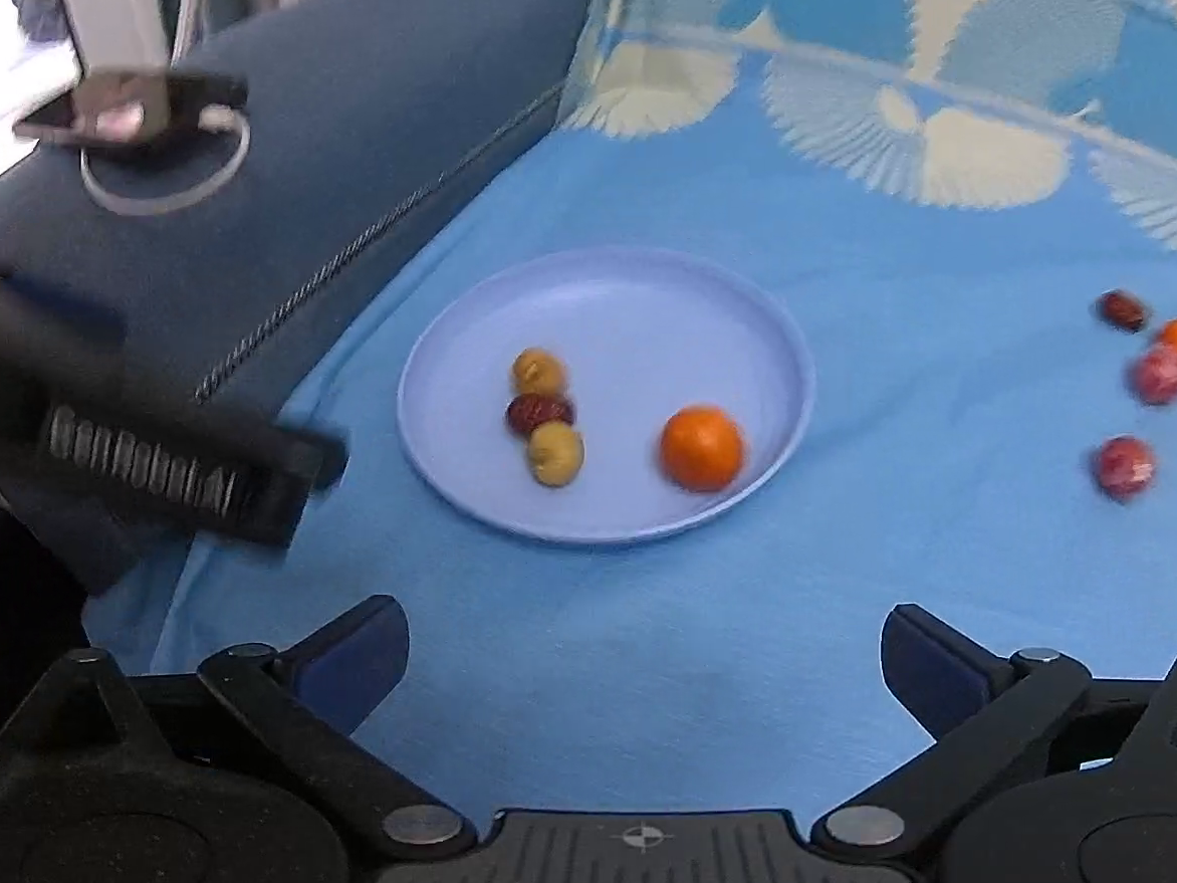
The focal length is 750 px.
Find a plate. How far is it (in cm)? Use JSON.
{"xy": [452, 496], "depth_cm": 31.5}
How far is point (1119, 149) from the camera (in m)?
0.539
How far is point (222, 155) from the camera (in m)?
0.314
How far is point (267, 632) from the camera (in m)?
0.287
